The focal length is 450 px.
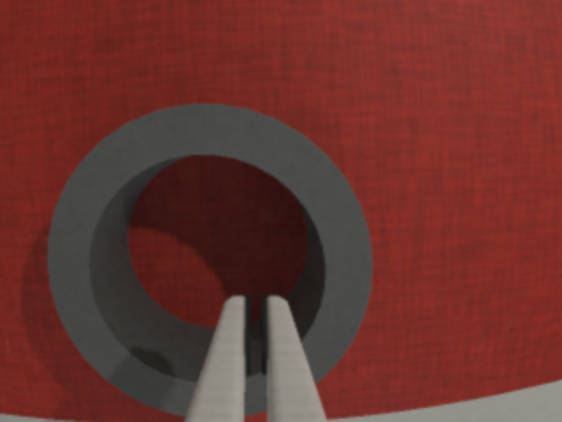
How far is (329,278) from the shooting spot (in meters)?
0.139

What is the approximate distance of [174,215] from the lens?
0.181m

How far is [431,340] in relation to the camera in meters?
0.197

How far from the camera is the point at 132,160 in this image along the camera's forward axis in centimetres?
13.0

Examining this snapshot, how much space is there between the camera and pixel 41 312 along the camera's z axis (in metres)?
0.184

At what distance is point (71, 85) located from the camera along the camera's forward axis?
170mm

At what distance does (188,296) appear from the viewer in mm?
187

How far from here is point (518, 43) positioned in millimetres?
179
